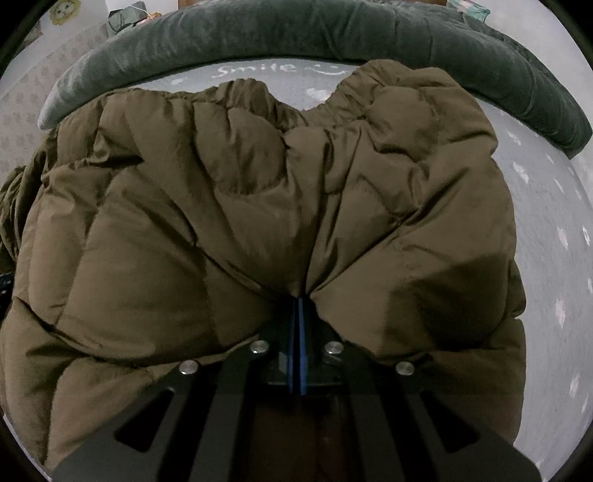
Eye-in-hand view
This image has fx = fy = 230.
<question>Estimate depth: the spot at 411,148. (Unit: inches) Digits only.</question>
<answer>4.2</answer>
<question>Distance of the spot at 322,267 from camera < 2 inches? Return a boolean.</question>
<answer>false</answer>
<question>I need to know: is the spot at 265,197 over 8 inches from the camera? Return a boolean.</question>
<answer>false</answer>
